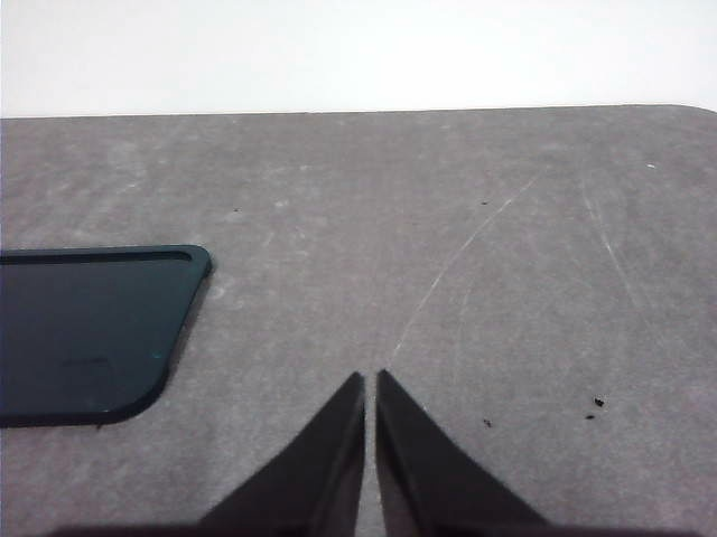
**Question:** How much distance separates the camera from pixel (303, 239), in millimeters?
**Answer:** 407 millimeters

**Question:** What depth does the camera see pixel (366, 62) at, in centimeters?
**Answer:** 66 centimeters

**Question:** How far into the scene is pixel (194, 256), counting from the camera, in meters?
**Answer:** 0.37 meters

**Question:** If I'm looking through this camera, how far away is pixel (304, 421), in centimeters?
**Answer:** 26 centimeters

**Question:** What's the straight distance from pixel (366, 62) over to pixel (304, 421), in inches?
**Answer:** 21 inches

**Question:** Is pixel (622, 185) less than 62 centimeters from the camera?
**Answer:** yes

